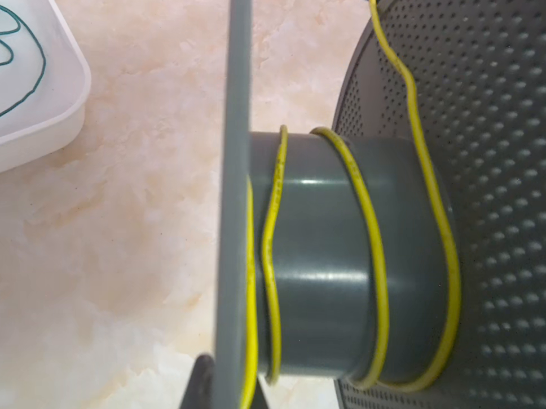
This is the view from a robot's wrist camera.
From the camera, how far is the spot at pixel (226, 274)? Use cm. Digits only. 6.5
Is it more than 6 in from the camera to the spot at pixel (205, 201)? yes
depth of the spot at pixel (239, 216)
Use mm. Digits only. 68
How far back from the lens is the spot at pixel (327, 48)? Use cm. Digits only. 54.4
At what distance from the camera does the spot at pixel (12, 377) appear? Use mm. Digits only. 279
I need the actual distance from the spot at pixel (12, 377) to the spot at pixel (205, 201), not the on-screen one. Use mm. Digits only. 211
